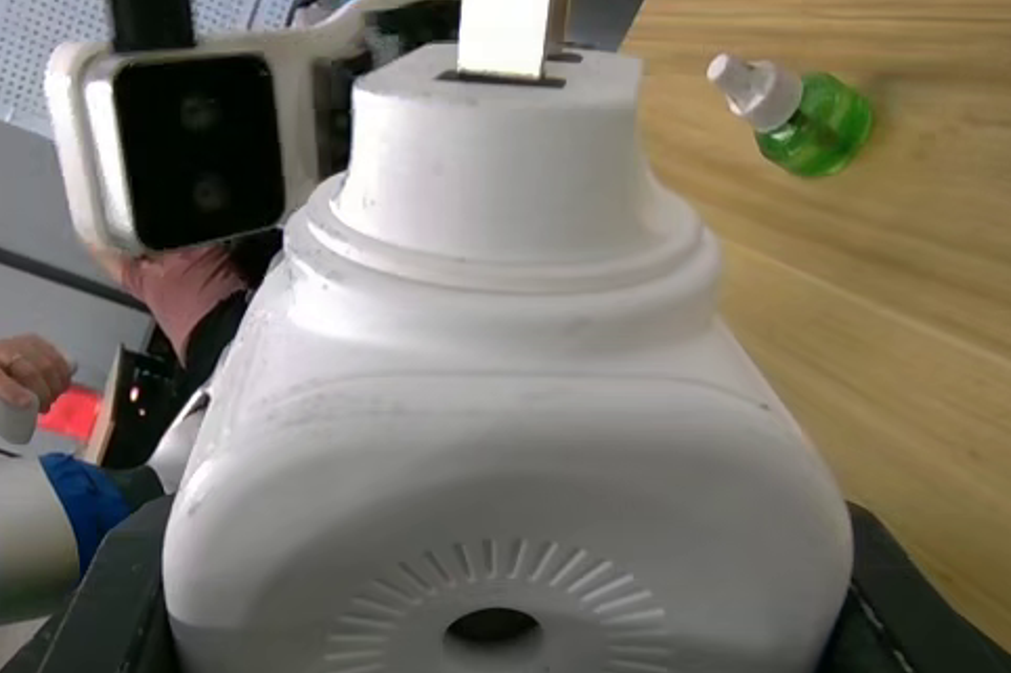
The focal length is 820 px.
### How broad is the green bottle? Use a full sentence.
Side to side, the width of the green bottle is about 3.8 cm.

### What's the distance from my viewpoint to the green bottle? Use a full sentence.
The green bottle appears at a camera distance of 38.0 cm.

### Which object is longer along its longest side, the white cap located at (764, 91) or the green bottle? Use a full sentence.
Of the two objects, the white cap located at (764, 91) and the green bottle, the larger is the green bottle.

